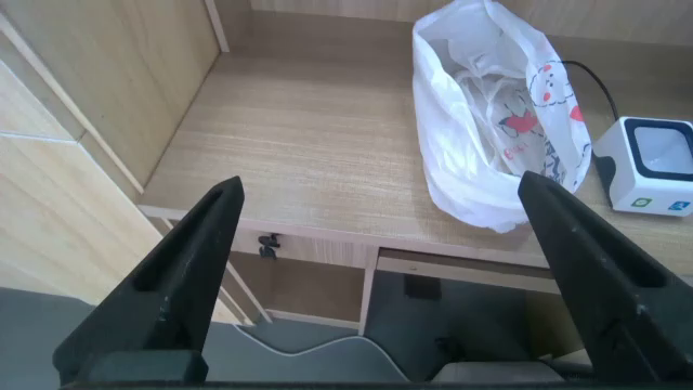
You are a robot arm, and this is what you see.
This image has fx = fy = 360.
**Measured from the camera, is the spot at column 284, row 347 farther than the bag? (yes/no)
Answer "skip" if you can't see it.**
Yes

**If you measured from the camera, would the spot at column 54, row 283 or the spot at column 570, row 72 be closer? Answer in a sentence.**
When the spot at column 54, row 283 and the spot at column 570, row 72 are compared by distance to the camera, the closer is the spot at column 570, row 72.

